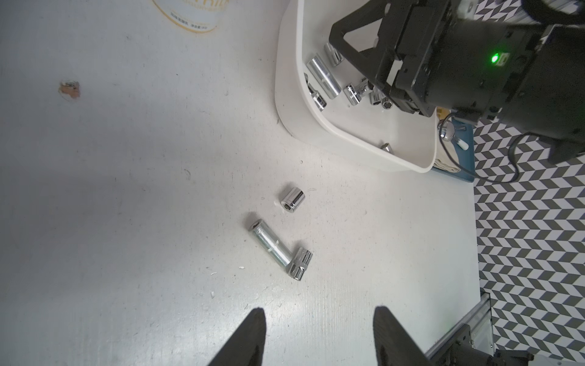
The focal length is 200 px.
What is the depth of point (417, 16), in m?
0.147
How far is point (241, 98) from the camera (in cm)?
20.2
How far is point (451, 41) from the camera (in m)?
0.151
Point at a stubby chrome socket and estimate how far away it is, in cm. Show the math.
Pixel: (295, 264)
Endpoints: (249, 230), (306, 268)
Size in pixels = sqrt((306 - 249)**2 + (268 - 230)**2) = 69 px
True size ~ 7.2 cm
Depth = focal length * true size / size in pixels = 200 * 7.2 / 69 = 20.9 cm
